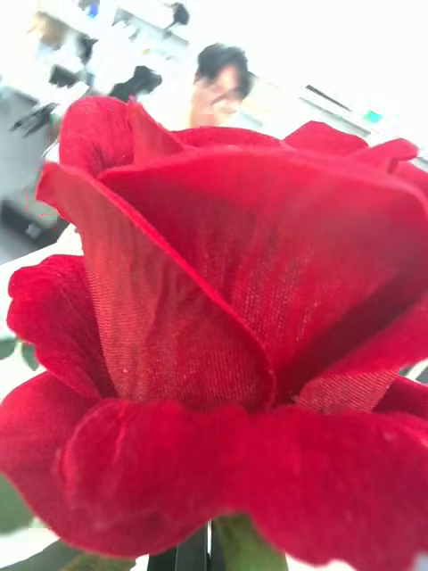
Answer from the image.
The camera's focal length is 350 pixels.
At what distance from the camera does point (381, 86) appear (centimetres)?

Roughly 418.2 cm from the viewpoint.

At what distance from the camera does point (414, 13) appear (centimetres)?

Roughly 323.4 cm from the viewpoint.

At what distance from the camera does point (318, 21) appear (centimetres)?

Roughly 390.5 cm from the viewpoint.

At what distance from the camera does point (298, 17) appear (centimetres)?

Roughly 397.8 cm from the viewpoint.

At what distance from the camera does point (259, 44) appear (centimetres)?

Roughly 433.5 cm from the viewpoint.

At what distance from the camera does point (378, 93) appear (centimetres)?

Roughly 426.2 cm from the viewpoint.

